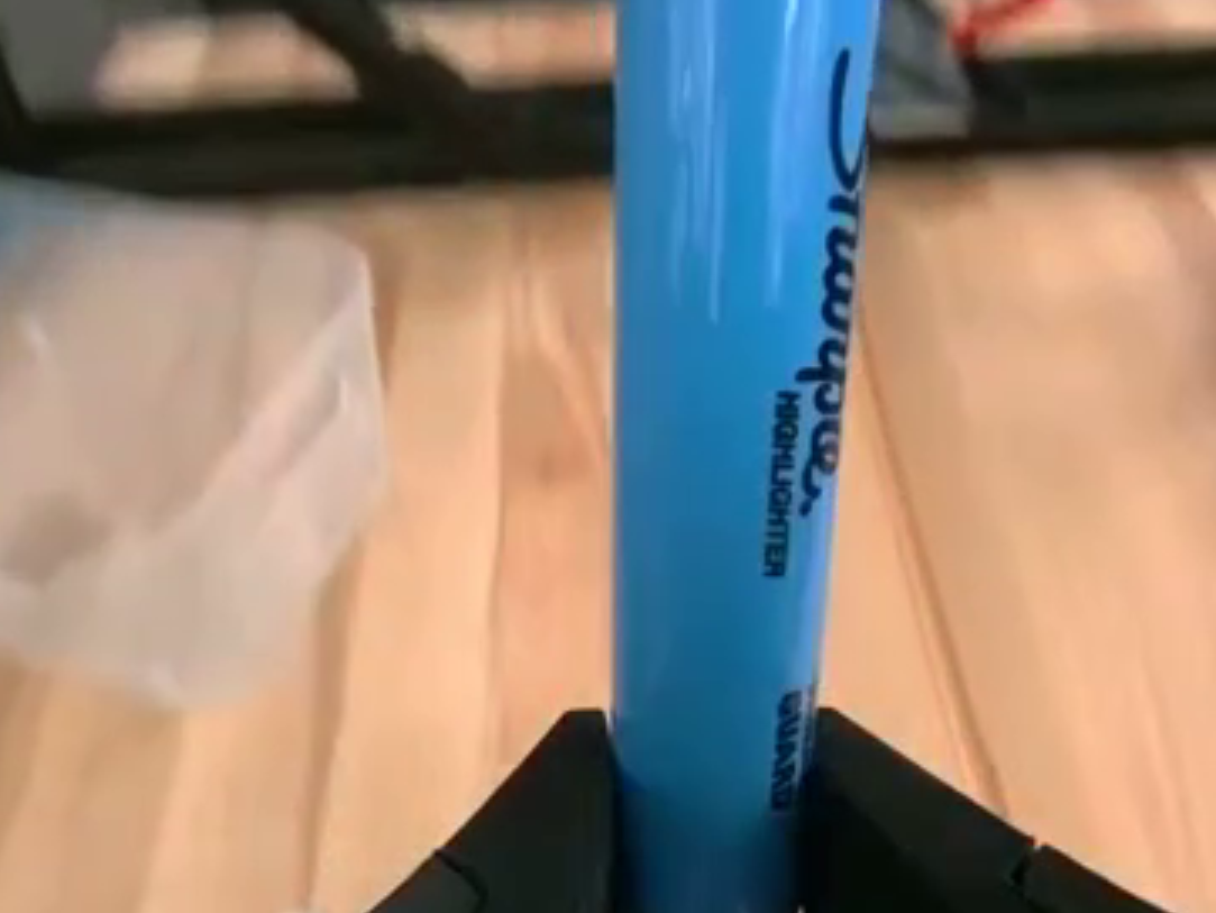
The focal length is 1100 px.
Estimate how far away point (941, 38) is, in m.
0.504
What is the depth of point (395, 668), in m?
0.340
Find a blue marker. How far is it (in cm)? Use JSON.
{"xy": [705, 422], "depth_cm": 7.7}
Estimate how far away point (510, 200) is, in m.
0.500
